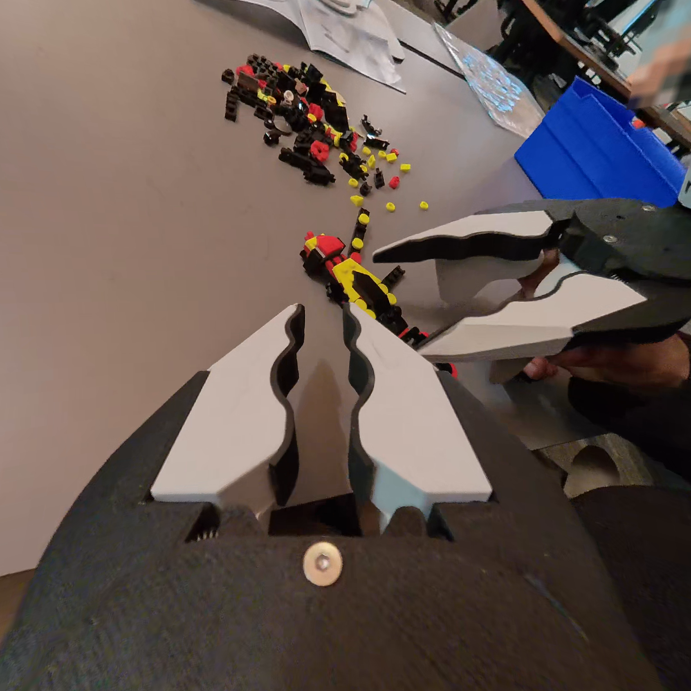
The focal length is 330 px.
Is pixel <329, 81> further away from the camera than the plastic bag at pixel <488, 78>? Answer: No.
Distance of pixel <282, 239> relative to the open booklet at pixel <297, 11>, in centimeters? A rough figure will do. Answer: 32 cm
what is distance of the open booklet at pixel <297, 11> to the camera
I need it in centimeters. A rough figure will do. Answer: The depth is 34 cm.
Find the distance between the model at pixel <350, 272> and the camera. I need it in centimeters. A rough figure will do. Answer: Around 20 cm.
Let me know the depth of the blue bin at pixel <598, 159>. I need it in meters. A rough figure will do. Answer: It's roughly 0.42 m from the lens.
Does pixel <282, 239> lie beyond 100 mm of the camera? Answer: Yes.
